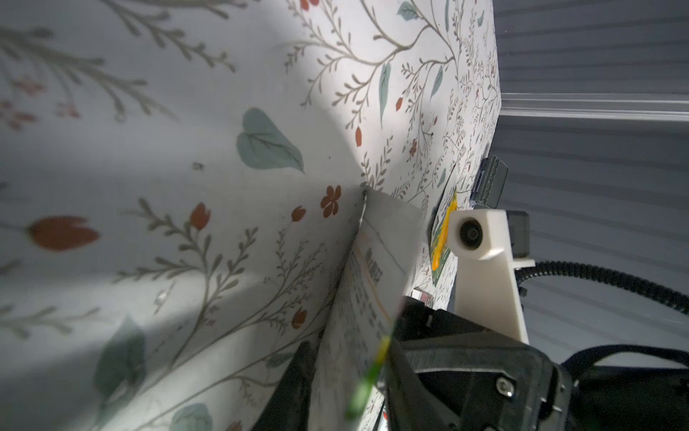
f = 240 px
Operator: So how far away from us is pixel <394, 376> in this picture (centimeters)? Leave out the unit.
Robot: 7.3
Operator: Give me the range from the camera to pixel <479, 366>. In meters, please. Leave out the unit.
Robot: 0.122
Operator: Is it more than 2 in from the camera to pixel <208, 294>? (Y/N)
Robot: Y
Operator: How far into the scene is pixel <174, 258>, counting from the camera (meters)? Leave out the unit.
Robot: 0.071
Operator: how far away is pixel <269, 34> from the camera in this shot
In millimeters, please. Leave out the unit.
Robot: 78
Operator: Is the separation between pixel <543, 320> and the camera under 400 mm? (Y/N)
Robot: N
